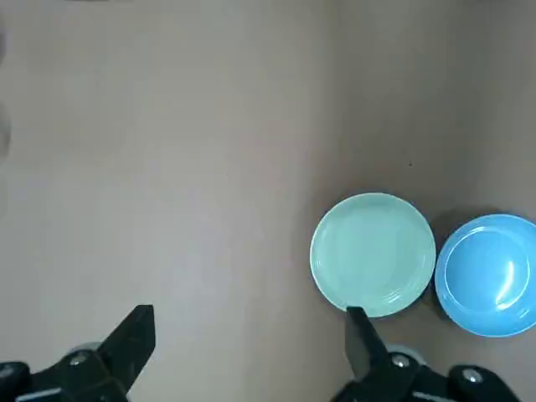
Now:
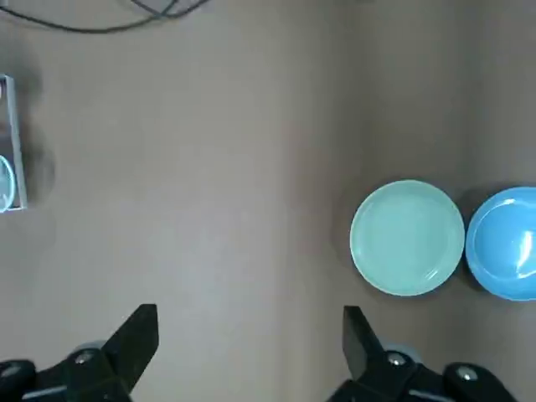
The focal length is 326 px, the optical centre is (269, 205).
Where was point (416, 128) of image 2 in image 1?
[396, 138]
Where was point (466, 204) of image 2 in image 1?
[440, 227]
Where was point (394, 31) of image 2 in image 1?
[383, 30]
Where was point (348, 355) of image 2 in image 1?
on the gripper
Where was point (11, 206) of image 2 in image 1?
out of view
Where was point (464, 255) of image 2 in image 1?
[433, 280]
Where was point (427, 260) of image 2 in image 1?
[392, 282]
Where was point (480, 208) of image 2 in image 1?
[456, 232]
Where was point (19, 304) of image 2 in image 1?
out of view
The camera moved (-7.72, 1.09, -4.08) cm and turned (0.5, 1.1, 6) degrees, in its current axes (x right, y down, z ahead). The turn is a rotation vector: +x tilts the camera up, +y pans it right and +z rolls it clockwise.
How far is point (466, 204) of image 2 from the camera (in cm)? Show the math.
Same point in image 1: (440, 227)
Lens distortion: small
Corrected for the turn = (440, 227) rotated by (-0.5, -1.1, -6) degrees = (434, 212)
Disparity in x = 434 − 466 = -32 px
Pixels from centre = 434 − 269 = 165 px
Depth = (focal length × move right − pixels from centre × move ahead) ÷ disparity = (326 × (-7.72) − 165 × (-4.08)) ÷ (-32) = (-2516.72 − (-673.2)) ÷ (-32) = -1843.52 ÷ (-32) = 57.6 cm
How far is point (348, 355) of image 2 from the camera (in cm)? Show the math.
Same point in image 1: it moves with the camera, so can't triangulate
Depth ≈ 12.9 cm
